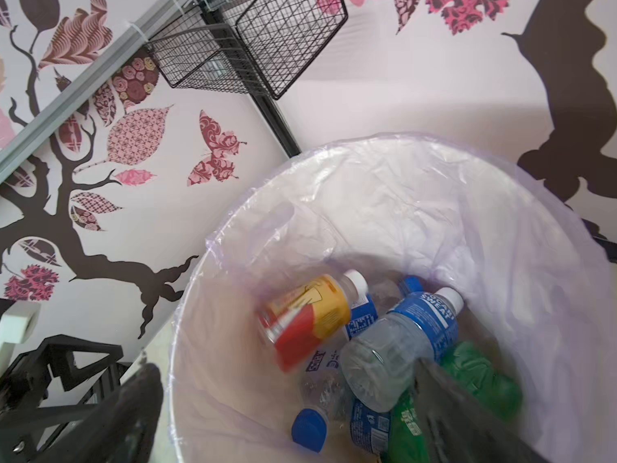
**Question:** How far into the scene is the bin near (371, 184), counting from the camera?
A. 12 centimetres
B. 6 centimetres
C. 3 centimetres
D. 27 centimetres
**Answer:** D.

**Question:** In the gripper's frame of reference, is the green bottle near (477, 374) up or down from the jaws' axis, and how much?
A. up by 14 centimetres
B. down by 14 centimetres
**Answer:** B.

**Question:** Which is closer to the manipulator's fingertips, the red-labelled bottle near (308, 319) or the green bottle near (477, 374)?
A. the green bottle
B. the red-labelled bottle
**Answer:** B.

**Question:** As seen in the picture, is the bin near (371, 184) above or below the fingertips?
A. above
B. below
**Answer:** A.

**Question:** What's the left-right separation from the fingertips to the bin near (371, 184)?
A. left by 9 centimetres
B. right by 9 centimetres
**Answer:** B.

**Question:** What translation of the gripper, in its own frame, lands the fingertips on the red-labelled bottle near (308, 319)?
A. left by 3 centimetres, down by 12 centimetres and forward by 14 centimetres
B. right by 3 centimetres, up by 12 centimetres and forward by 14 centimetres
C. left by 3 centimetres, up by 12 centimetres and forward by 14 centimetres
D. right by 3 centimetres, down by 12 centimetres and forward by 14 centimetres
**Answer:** D.

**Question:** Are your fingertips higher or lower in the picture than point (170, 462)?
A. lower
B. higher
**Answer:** B.

